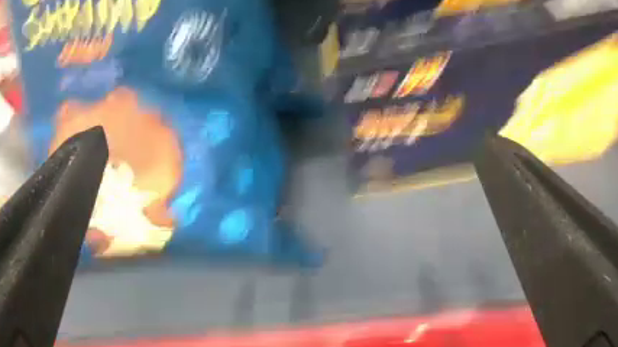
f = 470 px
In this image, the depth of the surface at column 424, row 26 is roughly 27.5 cm.
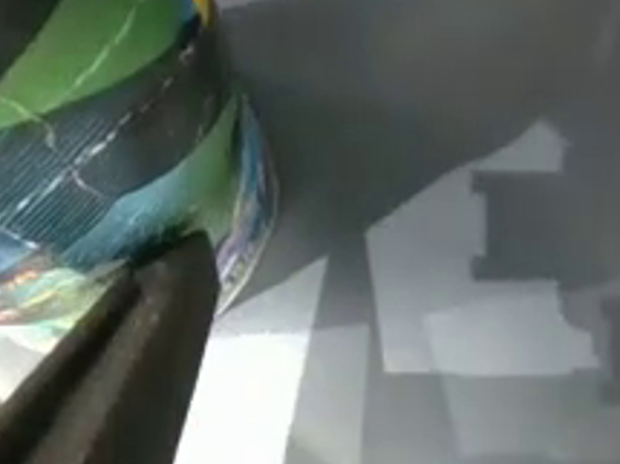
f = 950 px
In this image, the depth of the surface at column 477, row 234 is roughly 20.7 cm.
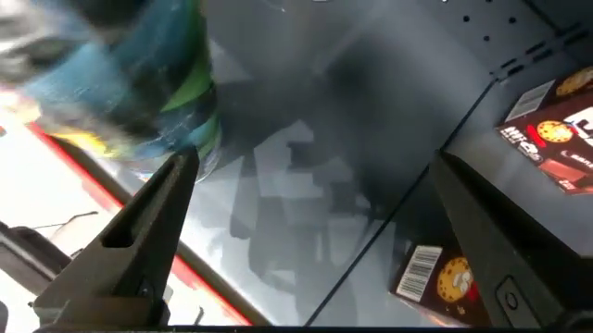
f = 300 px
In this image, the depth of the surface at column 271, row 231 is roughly 22.1 cm.
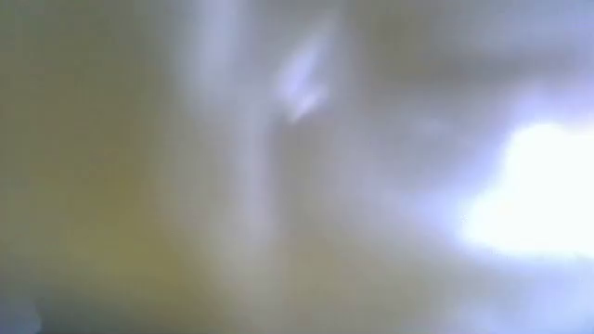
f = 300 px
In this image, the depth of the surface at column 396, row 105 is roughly 7.8 cm.
